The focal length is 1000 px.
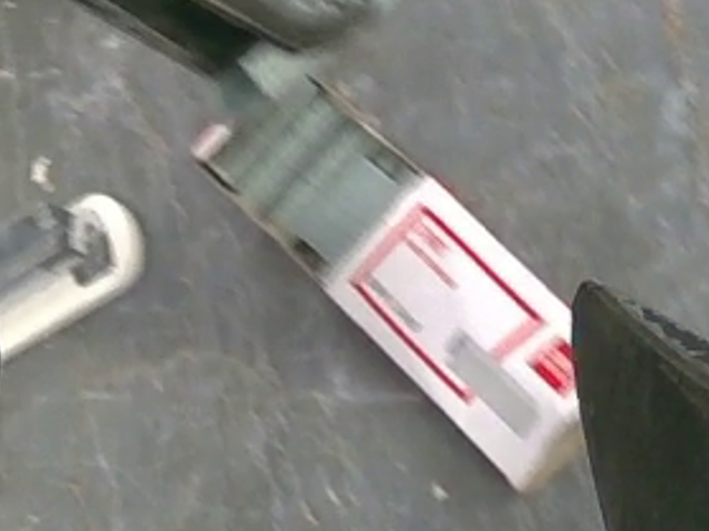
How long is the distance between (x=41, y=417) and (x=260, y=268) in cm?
7.9

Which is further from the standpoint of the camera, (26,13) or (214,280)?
(26,13)

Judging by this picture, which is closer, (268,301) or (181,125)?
(268,301)

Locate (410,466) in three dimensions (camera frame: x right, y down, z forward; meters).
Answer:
(0.013, 0.048, 0.246)

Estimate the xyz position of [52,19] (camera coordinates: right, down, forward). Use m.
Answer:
(-0.099, -0.080, 0.315)

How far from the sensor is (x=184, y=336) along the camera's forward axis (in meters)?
0.275

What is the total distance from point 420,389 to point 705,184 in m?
0.083

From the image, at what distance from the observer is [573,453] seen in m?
0.229

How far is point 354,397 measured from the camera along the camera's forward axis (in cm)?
25.5

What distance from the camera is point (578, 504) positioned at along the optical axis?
0.758ft

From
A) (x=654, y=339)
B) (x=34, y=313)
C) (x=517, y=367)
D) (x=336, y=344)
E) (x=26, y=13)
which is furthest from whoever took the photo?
(x=26, y=13)

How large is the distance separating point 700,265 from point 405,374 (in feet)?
0.243

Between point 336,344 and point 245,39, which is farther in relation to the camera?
point 336,344

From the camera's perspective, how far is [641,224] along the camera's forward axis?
9.35 inches

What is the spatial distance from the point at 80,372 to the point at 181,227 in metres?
0.051

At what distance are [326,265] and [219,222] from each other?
40 millimetres

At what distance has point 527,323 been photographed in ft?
0.737

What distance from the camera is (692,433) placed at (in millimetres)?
108

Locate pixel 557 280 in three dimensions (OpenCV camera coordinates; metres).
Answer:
(0.048, 0.003, 0.242)

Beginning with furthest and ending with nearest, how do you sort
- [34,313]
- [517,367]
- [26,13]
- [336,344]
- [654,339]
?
[26,13] → [34,313] → [336,344] → [517,367] → [654,339]

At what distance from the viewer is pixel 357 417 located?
253mm

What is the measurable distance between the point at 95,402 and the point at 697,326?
0.527ft

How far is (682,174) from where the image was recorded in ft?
0.776
